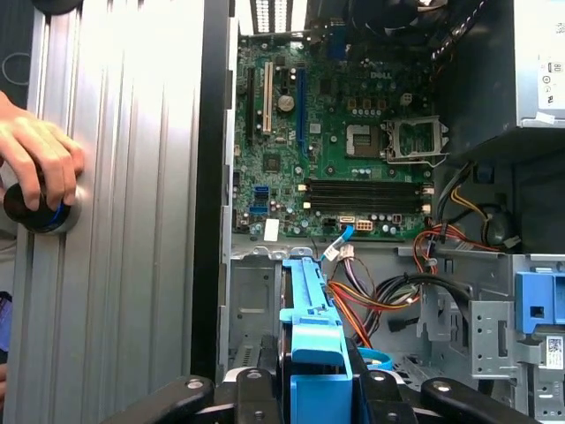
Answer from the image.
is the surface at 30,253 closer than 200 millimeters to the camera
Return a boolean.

False

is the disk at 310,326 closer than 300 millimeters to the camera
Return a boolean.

True

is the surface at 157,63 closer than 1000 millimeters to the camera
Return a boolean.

True

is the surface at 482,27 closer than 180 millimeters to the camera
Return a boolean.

False

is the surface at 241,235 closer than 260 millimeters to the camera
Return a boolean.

False

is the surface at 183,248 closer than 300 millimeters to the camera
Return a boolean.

False

